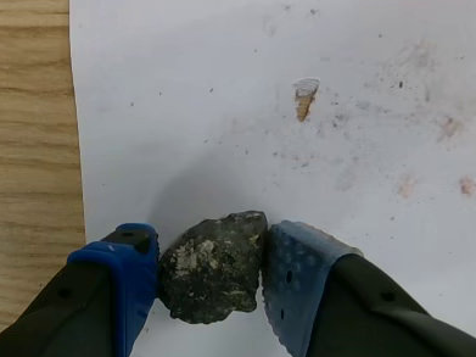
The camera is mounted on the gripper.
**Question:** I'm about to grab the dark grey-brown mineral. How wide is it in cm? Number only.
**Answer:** 2.7

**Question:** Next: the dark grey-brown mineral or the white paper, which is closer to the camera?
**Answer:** white paper

